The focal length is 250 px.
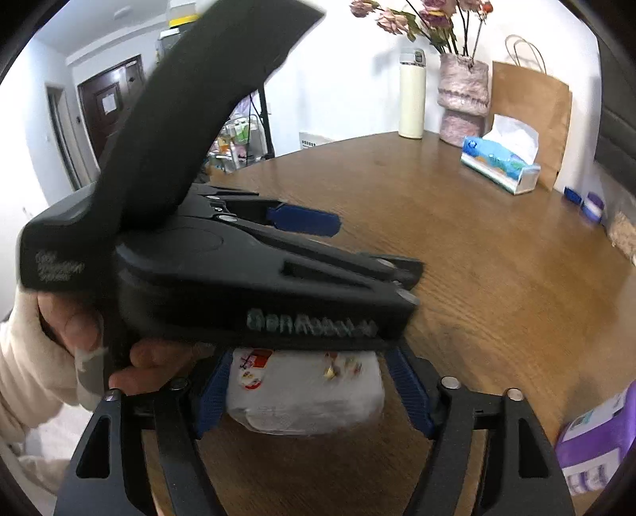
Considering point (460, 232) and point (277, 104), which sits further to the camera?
point (277, 104)

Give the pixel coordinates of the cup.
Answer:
(306, 391)

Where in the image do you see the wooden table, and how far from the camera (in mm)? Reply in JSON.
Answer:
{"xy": [497, 258], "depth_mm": 187}

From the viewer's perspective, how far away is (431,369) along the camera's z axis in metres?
0.081

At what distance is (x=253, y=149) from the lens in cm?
155.7

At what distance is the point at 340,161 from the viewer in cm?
36.6

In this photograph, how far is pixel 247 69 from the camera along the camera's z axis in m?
0.041

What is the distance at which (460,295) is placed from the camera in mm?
163

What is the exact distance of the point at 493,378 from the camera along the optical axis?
112 millimetres

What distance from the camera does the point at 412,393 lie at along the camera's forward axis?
7.6 cm

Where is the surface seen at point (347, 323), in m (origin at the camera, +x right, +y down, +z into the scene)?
(0.008, 0.013, 0.058)

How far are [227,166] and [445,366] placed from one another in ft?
6.279

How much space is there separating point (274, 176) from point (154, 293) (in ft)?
1.092

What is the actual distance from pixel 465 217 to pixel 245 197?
0.783ft

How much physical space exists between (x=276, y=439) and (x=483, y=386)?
0.126 m

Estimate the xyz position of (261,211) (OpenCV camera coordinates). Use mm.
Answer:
(-32, -34, 141)

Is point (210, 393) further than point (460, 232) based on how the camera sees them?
No

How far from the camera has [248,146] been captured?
1524 mm

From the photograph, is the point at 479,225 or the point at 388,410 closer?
the point at 388,410
